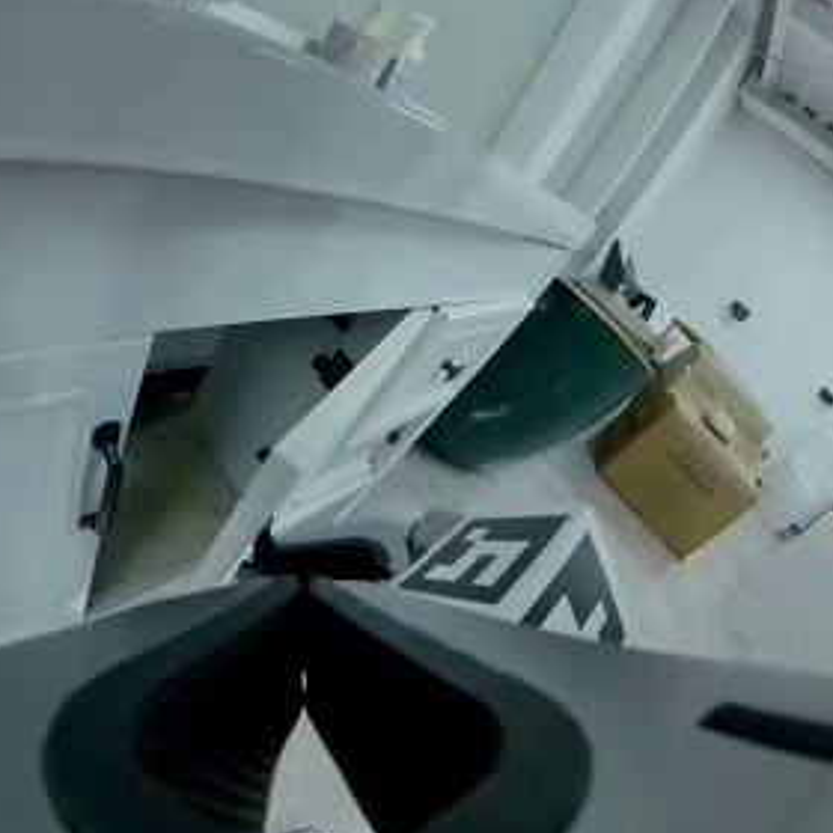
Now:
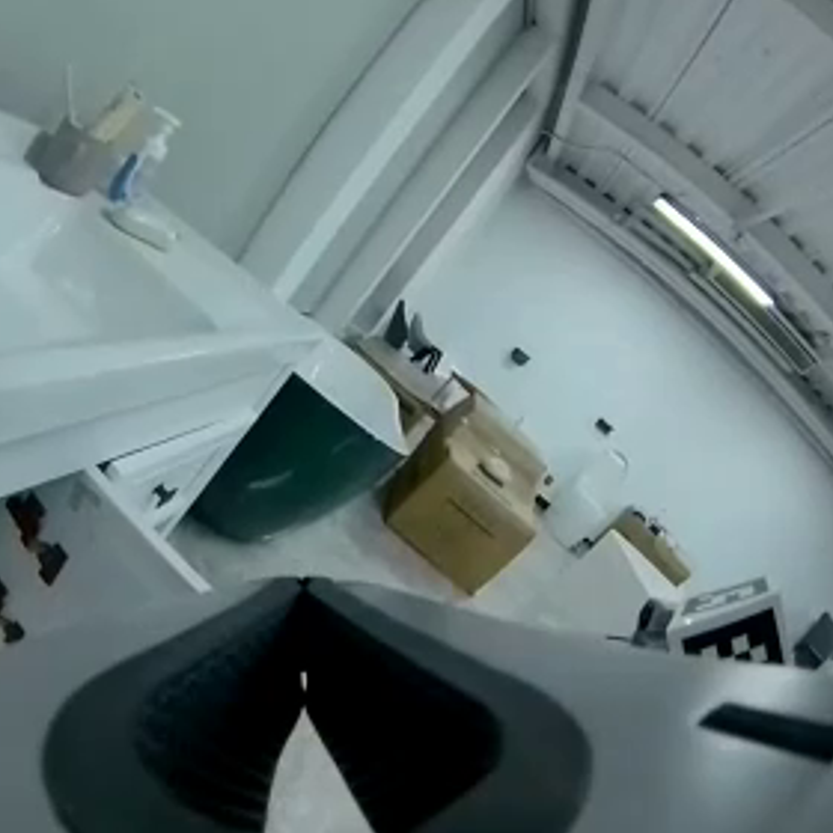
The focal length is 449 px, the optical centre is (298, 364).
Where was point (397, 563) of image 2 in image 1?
[606, 516]
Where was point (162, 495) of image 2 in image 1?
[452, 369]
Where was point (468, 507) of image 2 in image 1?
[689, 461]
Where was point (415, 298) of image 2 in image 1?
[629, 239]
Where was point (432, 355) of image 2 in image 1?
[647, 303]
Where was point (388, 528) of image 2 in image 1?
[600, 478]
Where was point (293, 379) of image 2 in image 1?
[550, 283]
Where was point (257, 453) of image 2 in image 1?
[499, 369]
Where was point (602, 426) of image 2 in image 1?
[825, 397]
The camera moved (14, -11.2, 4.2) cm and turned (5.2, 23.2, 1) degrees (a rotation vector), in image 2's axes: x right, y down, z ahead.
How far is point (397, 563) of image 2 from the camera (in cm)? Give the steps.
In image 1: (606, 516)
Lens distortion: too large to triangulate
Estimated depth ≈ 184.1 cm
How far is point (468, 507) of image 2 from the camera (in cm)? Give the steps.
In image 1: (689, 461)
Lens distortion: too large to triangulate
Estimated depth ≈ 192.2 cm
